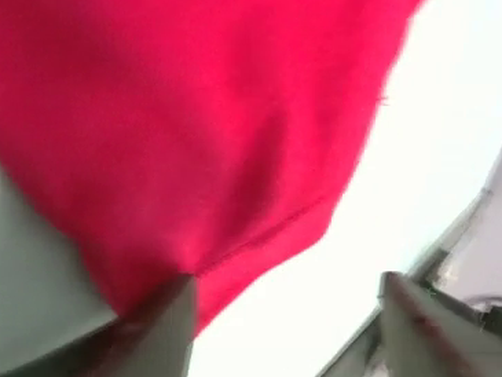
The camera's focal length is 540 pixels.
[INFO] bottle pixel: not in this picture
